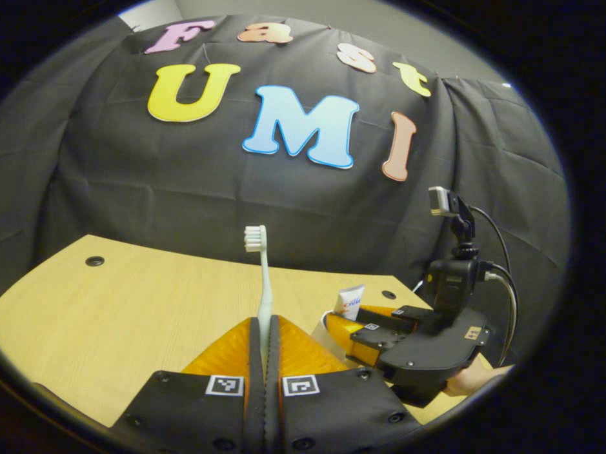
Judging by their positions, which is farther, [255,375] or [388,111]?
[388,111]

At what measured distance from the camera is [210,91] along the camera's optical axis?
572mm

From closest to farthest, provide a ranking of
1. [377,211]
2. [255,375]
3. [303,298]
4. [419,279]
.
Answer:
1. [255,375]
2. [303,298]
3. [377,211]
4. [419,279]

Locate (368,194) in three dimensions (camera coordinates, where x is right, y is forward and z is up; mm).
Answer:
(266, 795, 147)

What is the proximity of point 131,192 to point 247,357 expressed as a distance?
2.727ft

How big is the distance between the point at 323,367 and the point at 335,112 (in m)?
0.857

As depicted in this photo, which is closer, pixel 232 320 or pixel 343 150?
pixel 232 320

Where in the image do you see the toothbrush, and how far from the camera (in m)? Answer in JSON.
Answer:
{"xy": [266, 302], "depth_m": 0.148}

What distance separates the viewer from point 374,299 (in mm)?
583

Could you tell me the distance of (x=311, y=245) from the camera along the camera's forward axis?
0.813 metres

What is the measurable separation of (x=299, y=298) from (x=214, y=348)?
44.8 cm

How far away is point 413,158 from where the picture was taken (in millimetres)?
790

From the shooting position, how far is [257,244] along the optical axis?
0.550ft

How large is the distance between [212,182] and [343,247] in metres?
0.585

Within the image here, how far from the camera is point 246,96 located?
61.9 cm

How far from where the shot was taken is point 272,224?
2.506ft

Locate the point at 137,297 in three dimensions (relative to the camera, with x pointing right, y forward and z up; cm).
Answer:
(-33.6, 30.2, -17.0)

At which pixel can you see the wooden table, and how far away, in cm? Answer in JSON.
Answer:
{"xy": [122, 304], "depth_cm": 26.0}

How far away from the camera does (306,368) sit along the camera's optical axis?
0.243ft
